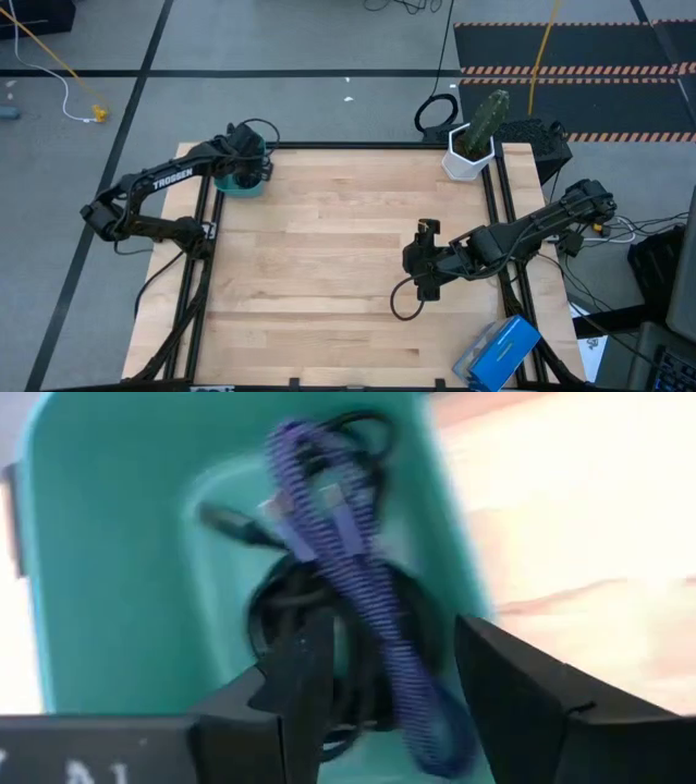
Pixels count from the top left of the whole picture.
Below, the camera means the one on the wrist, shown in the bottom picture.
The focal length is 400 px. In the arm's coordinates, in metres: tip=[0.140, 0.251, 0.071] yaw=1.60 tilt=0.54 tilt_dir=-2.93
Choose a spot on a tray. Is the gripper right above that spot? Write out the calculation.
Tray: pixel (108, 527)
Spot straight below the gripper: (395, 638)
Offset right in the picture ≈ -0.113 m
Offset up in the picture ≈ 0.043 m
Picture right, in the arm's axes = (cos(yaw), sin(yaw)) = (cos(1.60), sin(1.60)) = (-0.029, 1.000)
Picture up, in the arm's axes = (-sin(yaw), cos(yaw)) = (-1.000, -0.029)
Move = offset right × picture right + offset up × picture up = -0.113 × (-0.029, 1.000) + 0.043 × (-1.000, -0.029) = (-0.040, -0.114) m
Goal = tip + move = (0.140, 0.251) + (-0.040, -0.114) = (0.100, 0.137) m
Length of the move = √((-0.040)² + (-0.114)²) = 0.121 m
Lined up (within 0.02 m)? 0.121 ≥ 0.02, so no
